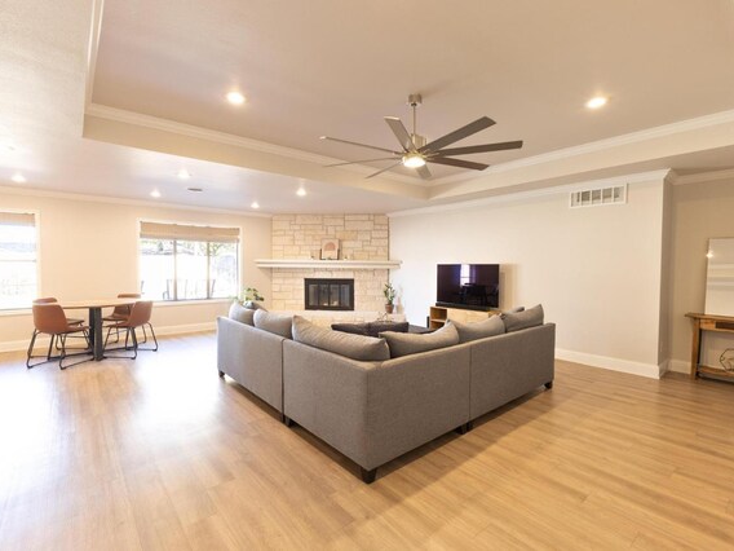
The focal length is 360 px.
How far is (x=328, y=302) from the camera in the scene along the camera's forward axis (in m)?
8.08

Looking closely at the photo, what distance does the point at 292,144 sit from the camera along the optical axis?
428 centimetres

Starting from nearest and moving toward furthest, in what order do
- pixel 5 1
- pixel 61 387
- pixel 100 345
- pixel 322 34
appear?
pixel 5 1 < pixel 322 34 < pixel 61 387 < pixel 100 345

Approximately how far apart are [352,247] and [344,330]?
15.7 feet

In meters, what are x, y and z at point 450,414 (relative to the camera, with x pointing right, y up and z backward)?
(0.66, -1.10, -2.82)

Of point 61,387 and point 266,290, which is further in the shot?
point 266,290

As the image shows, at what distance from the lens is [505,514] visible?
2009 millimetres

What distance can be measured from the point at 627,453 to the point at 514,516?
1.29 meters

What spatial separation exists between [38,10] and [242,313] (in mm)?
2853

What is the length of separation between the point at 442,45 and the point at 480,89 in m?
0.75

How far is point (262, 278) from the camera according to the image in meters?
8.14

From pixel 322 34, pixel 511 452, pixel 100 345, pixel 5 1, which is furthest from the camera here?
pixel 100 345

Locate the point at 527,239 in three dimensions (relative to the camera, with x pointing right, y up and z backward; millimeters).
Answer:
(2507, 556, -5595)

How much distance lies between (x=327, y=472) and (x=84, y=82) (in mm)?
3017

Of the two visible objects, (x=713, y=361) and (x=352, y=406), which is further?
(x=713, y=361)

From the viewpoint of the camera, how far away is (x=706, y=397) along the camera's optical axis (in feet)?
12.5

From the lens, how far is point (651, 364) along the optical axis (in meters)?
4.47

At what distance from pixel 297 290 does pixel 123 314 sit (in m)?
3.38

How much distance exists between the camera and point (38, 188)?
5.41m

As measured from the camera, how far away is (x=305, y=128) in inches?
150

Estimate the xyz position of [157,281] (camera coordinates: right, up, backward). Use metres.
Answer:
(-4.08, -0.11, -6.89)

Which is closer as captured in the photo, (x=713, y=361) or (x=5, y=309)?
(x=713, y=361)

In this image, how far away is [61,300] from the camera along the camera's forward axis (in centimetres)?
583
